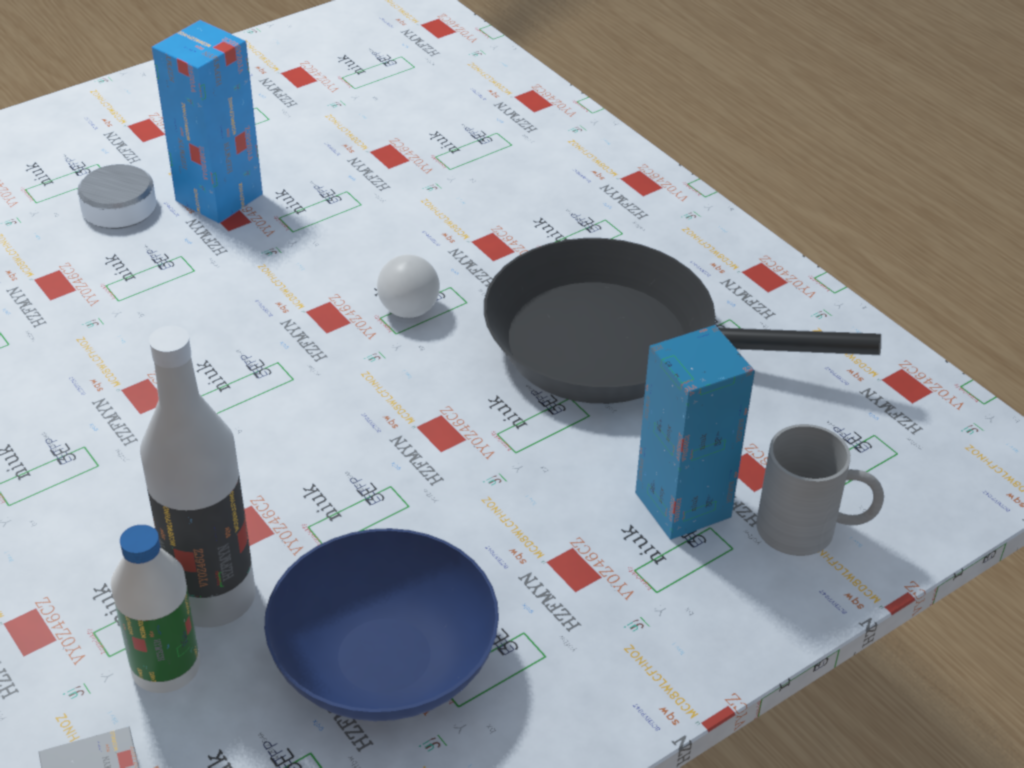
[request] am i right that the pan at (612, 316) is further from camera than the bottle at (154, 613)
[reply] Yes
[request] Please tell me whether the ball at (408, 286) or the spot at pixel (200, 751) is farther from the camera.
[reply] ball at (408, 286)
[request] I wonder if the spot at pixel (593, 357) is further away from the camera than the mug at (808, 503).
[reply] Yes
[request] For this image, determine the depth of the spot at pixel (324, 653). Answer in cm. A rough figure will do. Just the number.
[reply] 137
[request] Distance of the spot at pixel (633, 373) from camera < 300 cm?
[reply] Yes
[request] From where the camera sits, does the spot at pixel (195, 520) lie nearer than the spot at pixel (607, 466)?
[reply] Yes
[request] What distance separates the spot at pixel (324, 653) from the pan at (612, 316) (cm)? A rough figure will do. Just the number.
[reply] 53
[request] Estimate the camera's range to the spot at pixel (195, 552). Answer in cm. A rough figure will do. Just the number.
[reply] 133
